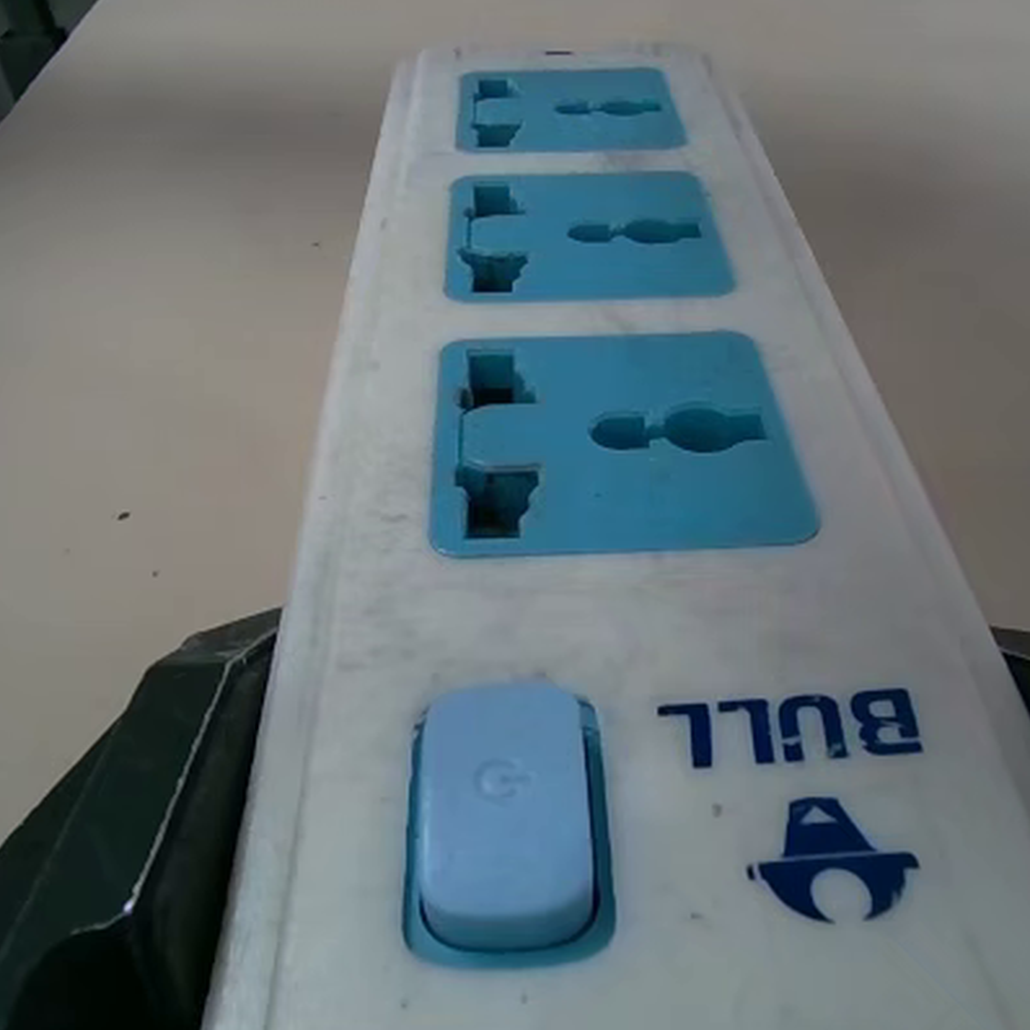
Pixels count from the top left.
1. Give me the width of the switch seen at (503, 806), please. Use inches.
0.4 inches
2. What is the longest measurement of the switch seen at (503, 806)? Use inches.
0.7 inches
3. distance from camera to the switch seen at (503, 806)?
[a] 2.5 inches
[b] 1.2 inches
[a]
